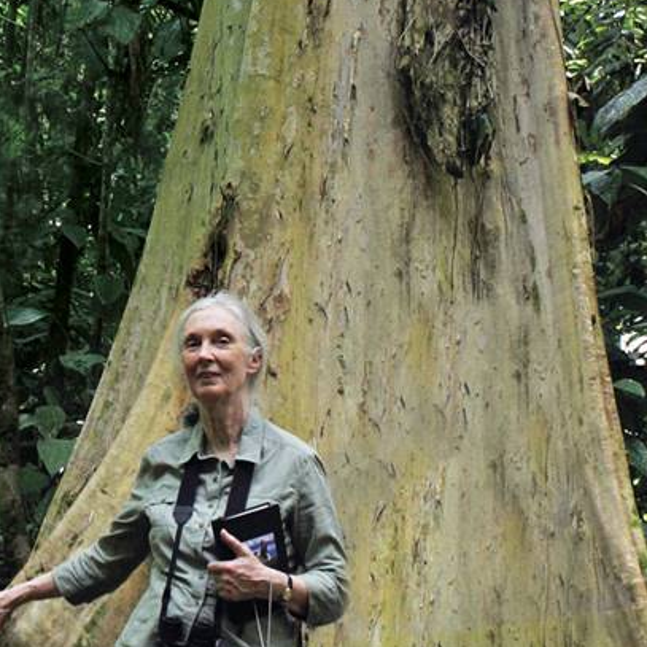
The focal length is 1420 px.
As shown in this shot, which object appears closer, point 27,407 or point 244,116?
point 244,116

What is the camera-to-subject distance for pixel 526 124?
497 cm

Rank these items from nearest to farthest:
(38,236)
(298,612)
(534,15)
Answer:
(298,612) < (534,15) < (38,236)

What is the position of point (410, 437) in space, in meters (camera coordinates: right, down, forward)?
(0.27, 0.35, 4.42)

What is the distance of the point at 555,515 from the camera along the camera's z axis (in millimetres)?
4540

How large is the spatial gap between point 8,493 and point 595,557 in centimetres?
239

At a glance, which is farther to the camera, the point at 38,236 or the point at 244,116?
the point at 38,236

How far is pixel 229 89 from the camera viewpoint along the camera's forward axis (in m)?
4.79

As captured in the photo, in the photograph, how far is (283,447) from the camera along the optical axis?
143 inches

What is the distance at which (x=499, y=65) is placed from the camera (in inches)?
196

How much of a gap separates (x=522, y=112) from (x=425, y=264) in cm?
71

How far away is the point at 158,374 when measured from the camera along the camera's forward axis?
14.4 feet

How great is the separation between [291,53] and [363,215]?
588 mm

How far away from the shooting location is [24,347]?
265 inches

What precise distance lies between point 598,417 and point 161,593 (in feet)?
5.85

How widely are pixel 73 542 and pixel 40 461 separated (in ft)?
6.40

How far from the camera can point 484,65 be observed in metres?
4.80

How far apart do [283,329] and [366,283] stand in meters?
0.31

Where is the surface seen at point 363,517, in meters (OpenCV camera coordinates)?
(0.12, 0.59, 4.33)

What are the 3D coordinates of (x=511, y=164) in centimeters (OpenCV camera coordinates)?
(61, -52, 489)

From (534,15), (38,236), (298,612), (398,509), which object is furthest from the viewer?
(38,236)

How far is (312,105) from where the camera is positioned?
4657mm

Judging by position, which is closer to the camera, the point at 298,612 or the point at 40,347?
the point at 298,612
